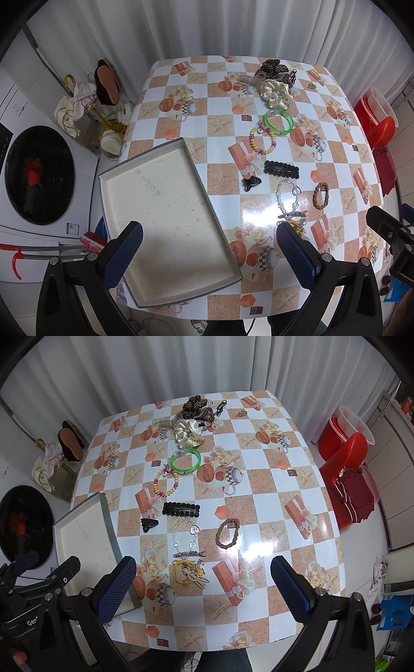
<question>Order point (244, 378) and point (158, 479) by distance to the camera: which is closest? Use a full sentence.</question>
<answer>Checking point (244, 378) against point (158, 479), the one with less depth is point (158, 479).</answer>
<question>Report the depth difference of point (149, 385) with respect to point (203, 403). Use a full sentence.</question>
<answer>The distance from the camera to point (149, 385) exceeds that to point (203, 403) by 0.190 meters.</answer>
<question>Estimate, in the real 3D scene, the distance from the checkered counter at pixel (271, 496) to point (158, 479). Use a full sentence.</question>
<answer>Between the checkered counter at pixel (271, 496) and point (158, 479), the distance is 0.271 meters.</answer>
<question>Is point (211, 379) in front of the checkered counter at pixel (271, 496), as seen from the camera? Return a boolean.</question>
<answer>false</answer>
